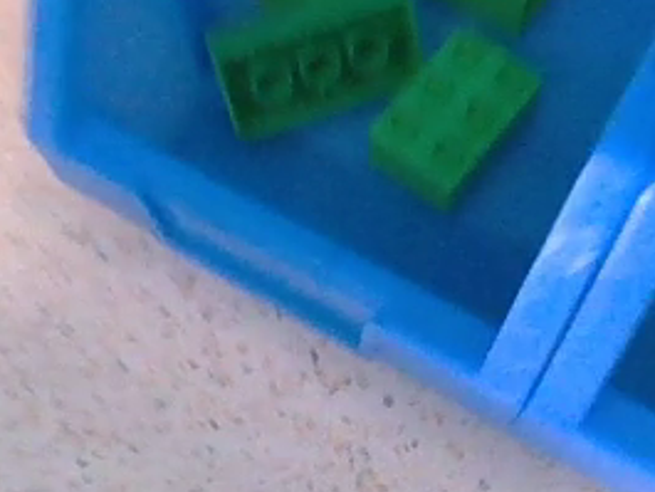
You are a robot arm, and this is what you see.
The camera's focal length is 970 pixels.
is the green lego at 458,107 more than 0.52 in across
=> yep
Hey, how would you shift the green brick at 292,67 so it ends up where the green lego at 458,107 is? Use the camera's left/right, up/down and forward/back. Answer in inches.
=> right: 2.0 in, then down: 0.5 in, then back: 0.3 in
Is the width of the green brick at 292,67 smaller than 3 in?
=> yep
